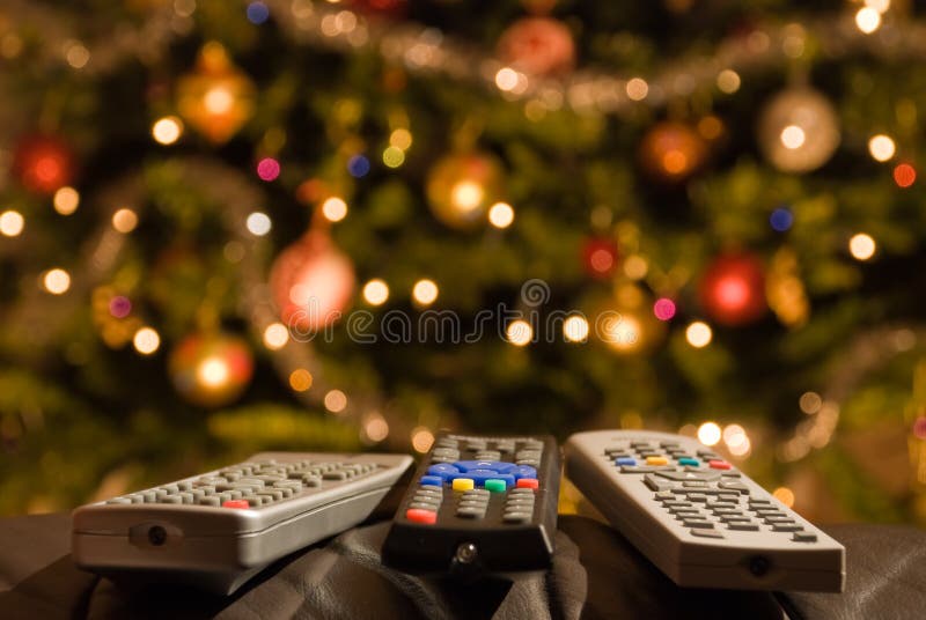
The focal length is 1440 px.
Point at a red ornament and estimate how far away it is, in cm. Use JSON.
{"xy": [311, 282], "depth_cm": 101.1}
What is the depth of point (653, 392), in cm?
106.6
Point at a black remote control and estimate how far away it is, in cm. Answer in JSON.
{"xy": [478, 507], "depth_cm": 47.2}
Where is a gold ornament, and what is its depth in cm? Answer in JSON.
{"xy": [215, 95], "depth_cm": 103.7}
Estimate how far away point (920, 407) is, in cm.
102.7
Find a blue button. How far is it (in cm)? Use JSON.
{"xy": [485, 465], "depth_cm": 54.1}
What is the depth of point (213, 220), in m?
1.113
